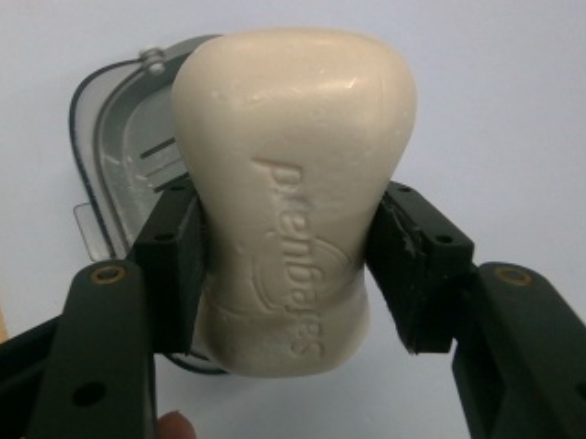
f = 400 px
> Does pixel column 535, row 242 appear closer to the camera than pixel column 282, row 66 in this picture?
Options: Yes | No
No
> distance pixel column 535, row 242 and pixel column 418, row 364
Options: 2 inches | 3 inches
3 inches
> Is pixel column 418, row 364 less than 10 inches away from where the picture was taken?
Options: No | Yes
Yes
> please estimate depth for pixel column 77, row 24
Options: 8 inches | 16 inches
8 inches
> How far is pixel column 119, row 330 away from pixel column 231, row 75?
2 inches
